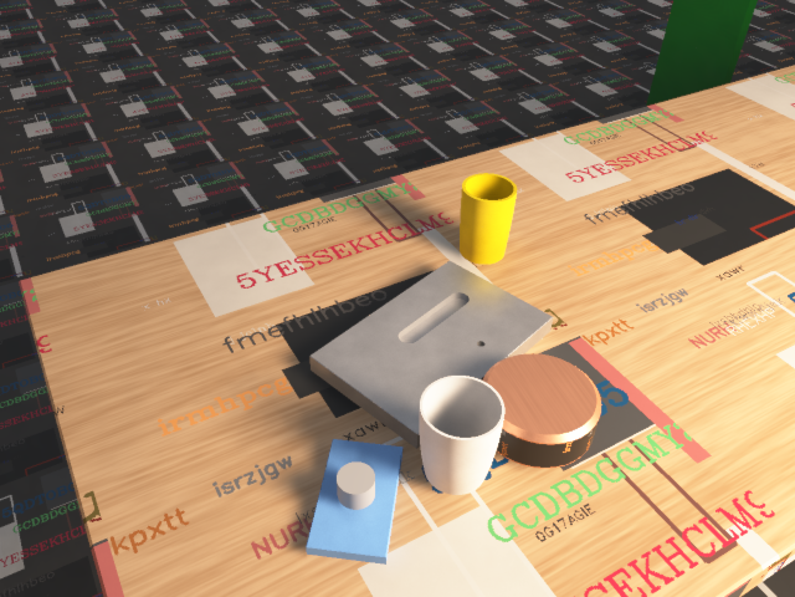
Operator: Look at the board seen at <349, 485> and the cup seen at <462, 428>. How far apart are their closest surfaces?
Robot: 0.015 m
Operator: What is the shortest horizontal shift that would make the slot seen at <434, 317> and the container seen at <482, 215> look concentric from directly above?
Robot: 0.126 m
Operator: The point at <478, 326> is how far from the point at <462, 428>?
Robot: 0.110 m
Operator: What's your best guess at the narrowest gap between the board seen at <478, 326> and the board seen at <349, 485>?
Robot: 0.010 m
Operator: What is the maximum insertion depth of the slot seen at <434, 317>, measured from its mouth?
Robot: 0.007 m
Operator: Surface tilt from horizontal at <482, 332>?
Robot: 0°
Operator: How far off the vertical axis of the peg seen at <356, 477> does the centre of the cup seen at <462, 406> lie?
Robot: 0.072 m
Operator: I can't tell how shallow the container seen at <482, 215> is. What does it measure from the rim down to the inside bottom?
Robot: 0.067 m
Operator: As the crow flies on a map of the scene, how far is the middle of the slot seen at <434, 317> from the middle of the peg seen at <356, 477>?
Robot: 0.176 m
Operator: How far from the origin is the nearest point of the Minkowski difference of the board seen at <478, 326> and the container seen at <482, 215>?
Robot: 0.028 m
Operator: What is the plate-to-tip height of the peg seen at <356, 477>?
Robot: 0.017 m
